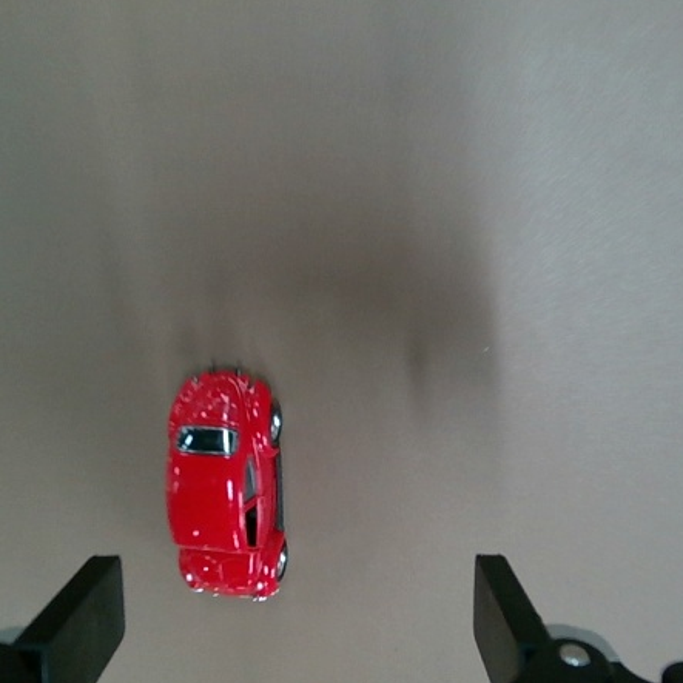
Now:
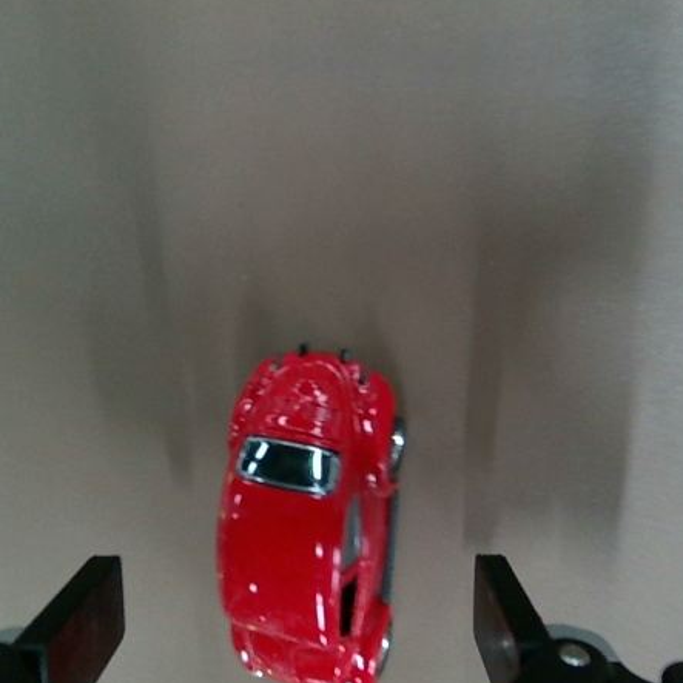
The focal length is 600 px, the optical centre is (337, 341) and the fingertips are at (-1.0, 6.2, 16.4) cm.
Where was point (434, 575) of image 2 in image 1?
[310, 506]
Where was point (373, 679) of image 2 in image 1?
[276, 582]
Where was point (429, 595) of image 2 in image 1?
[309, 521]
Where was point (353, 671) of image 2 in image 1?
[261, 574]
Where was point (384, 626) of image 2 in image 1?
[280, 544]
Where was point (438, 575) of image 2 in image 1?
[313, 506]
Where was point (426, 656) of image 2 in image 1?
[312, 566]
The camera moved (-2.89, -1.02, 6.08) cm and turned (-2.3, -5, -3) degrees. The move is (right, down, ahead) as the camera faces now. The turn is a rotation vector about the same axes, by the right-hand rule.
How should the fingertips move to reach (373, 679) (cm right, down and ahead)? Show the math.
Same point in image 1: (276, 582)
Lens distortion: small
Corrected for the turn = (276, 582) rotated by (2.3, 5, 3) degrees = (317, 551)
Disparity in y = 551 − 679 = -128 px
Pixels from centre = 551 − 341 = 210 px
Depth = (focal length × move down − pixels from centre × move ahead) ÷ disparity = (600 × (-1.02) − 210 × 6.08) ÷ (-128) = (-612 − 1276.8) ÷ (-128) = -1888.8 ÷ (-128) = 14.8 cm
Right of the camera = (x − centre x) × depth ÷ focal length = (373 − 337) × 14.8 ÷ 600 = 0.9 cm
Down from the camera = (y − centre y) × depth ÷ focal length = (679 − 341) × 14.8 ÷ 600 = 8.3 cm
From the fingertips = (right, down, depth) − fingertips = (0.9, 8.3, 14.8) − (-1.0, 6.2, 16.4) = (1.9, 2.1, -1.6) cm
Between the fingers? no
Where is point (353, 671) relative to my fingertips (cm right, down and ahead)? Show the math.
Same point in image 1: (261, 574)
Lens distortion: small
Corrected for the turn = (261, 574) rotated by (2.3, 5, 3) degrees = (303, 542)
Disparity in y = 542 − 671 = -129 px
Pixels from centre = 542 − 341 = 201 px
Depth = (focal length × move down − pixels from centre × move ahead) ÷ disparity = (600 × (-1.02) − 201 × 6.08) ÷ (-129) = (-612 − 1222.08) ÷ (-129) = -1834.08 ÷ (-129) = 14.2 cm
Right of the camera = (x − centre x) × depth ÷ focal length = (353 − 337) × 14.2 ÷ 600 = 0.4 cm
Down from the camera = (y − centre y) × depth ÷ focal length = (671 − 341) × 14.2 ÷ 600 = 7.8 cm
From the fingertips = (right, down, depth) − fingertips = (0.4, 7.8, 14.2) − (-1.0, 6.2, 16.4) = (1.4, 1.6, -2.2) cm
Between the fingers? maybe
